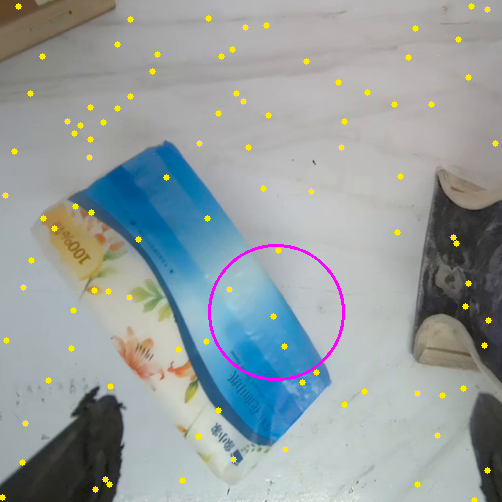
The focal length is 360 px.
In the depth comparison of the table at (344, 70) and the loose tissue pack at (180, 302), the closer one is the loose tissue pack.
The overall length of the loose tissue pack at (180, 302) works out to 13.1 centimetres.
